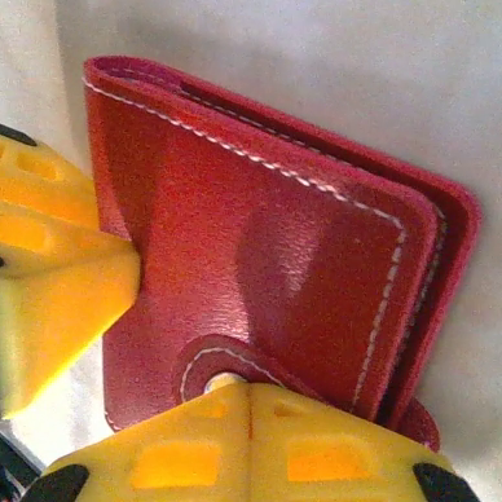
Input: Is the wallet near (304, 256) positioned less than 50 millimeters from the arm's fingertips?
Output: yes
